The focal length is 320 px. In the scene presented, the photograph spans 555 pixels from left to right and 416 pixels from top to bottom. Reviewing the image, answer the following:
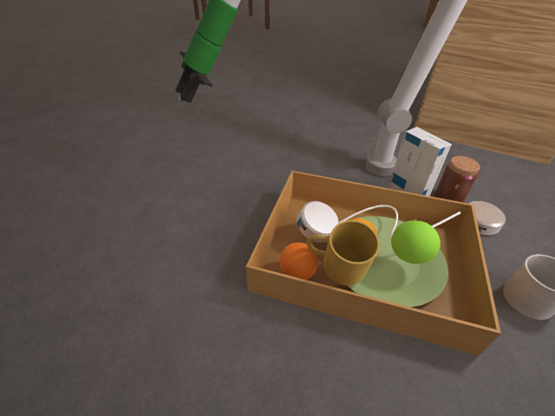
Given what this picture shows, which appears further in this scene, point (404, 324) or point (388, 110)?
point (388, 110)

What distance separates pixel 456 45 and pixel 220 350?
0.953 metres

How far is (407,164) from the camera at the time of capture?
0.727 metres

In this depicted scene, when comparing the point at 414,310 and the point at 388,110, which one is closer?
the point at 414,310

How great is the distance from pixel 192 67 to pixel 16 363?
61.0 cm

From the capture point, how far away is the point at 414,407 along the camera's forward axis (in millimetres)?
465

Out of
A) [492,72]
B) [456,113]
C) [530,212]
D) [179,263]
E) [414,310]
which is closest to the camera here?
[414,310]

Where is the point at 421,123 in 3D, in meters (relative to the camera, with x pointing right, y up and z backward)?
(0.466, 0.273, -1.037)

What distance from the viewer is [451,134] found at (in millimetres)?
1013

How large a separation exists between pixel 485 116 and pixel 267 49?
117.6cm

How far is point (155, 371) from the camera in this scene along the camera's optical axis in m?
0.499

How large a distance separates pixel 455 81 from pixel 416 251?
2.080 feet

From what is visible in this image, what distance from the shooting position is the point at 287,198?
765mm

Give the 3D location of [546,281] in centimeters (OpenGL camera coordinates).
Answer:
(50.0, -13.6, -59.7)

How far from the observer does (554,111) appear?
0.851 m

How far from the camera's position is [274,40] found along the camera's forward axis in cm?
185.5

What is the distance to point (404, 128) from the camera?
789 mm

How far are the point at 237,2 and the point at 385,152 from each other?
1.620 ft

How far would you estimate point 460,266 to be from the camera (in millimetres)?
651

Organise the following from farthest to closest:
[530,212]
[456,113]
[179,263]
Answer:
1. [456,113]
2. [530,212]
3. [179,263]

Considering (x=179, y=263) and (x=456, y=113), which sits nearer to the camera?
(x=179, y=263)

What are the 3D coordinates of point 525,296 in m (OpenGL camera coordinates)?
(0.431, -0.155, -0.560)

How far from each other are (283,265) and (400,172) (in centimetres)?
37.2
